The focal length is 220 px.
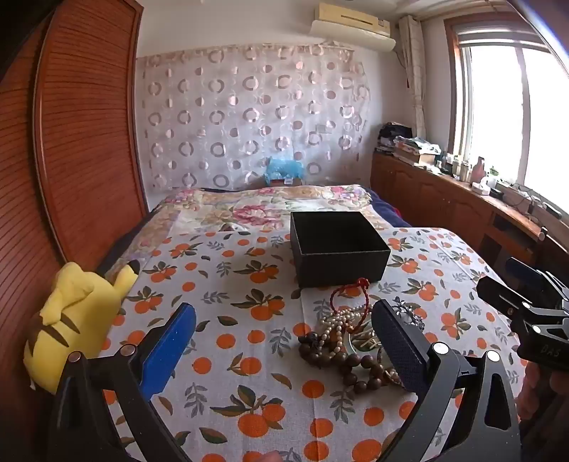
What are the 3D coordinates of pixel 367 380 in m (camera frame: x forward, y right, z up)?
(0.176, 0.084, -0.139)

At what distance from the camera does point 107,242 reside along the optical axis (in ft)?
2.49

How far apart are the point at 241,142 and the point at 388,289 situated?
198.5 cm

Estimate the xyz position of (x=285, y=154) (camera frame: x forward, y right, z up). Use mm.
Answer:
(2055, 7, 865)

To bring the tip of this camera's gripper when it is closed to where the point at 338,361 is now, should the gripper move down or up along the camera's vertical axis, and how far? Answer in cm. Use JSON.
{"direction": "down", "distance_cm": 8.0}

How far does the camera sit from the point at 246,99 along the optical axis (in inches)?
66.70

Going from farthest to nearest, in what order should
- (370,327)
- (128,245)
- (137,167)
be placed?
(137,167), (128,245), (370,327)

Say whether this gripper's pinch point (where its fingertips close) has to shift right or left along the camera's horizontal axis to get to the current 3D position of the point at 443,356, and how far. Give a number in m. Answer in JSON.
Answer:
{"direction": "right", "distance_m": 0.055}

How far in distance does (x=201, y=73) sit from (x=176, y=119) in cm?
51.3

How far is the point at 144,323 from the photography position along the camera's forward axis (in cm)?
22.7

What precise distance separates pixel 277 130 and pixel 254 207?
107.9 cm

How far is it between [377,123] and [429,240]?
209.5 cm

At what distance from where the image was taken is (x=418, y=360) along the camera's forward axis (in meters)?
0.06

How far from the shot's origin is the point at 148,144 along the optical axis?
1.71 m

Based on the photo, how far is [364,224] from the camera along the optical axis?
1.166ft

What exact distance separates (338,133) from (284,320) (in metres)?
2.14

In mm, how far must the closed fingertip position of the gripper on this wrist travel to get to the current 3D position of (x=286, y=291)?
163

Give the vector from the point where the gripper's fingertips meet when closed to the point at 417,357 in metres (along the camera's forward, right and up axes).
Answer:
(-0.071, 0.047, -0.006)

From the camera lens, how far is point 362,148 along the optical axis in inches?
81.12

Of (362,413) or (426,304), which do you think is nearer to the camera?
(362,413)

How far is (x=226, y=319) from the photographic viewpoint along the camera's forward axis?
24.7cm

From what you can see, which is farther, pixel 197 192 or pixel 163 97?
pixel 163 97

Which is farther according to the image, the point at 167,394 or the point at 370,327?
the point at 370,327

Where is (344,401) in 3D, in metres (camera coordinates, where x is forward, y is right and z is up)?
(0.159, 0.057, -0.149)

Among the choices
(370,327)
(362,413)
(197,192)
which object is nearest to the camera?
(362,413)

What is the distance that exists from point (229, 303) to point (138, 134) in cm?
225.4

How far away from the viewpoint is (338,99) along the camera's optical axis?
5.810 ft
